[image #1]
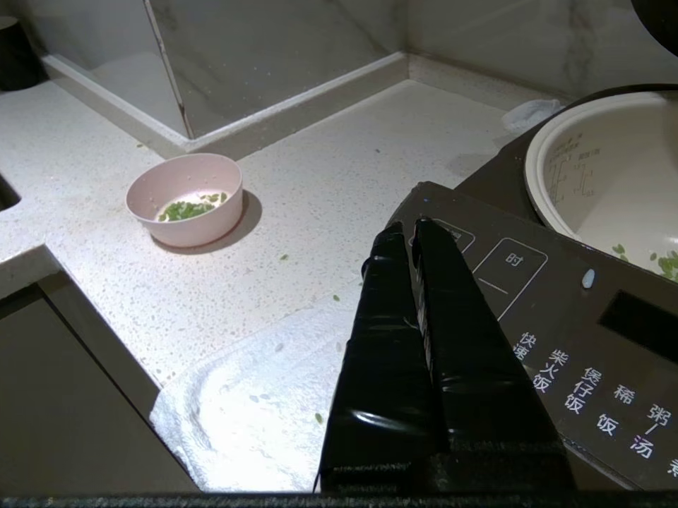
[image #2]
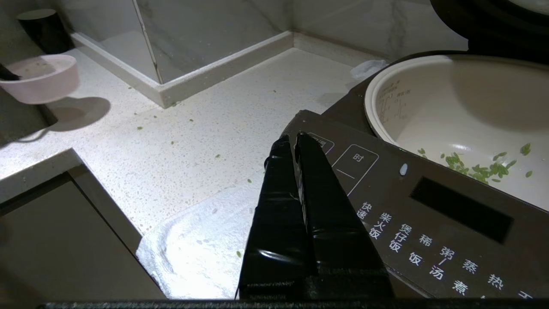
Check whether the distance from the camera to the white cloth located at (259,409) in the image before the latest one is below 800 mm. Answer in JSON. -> {"result": true}
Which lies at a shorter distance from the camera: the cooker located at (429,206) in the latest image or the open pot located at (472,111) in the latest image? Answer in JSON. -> {"result": "cooker"}
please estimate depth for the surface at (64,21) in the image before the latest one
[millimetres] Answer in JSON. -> {"result_mm": 680}
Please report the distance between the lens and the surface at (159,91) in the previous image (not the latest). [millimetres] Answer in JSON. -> {"result_mm": 554}
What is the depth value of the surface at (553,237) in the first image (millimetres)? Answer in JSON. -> {"result_mm": 163}
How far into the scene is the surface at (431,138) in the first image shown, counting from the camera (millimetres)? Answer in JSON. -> {"result_mm": 612}
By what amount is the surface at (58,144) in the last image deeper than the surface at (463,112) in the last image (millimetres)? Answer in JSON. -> {"result_mm": 145}
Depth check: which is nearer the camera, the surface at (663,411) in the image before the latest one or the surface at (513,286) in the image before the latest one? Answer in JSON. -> {"result": "surface at (663,411) in the image before the latest one"}
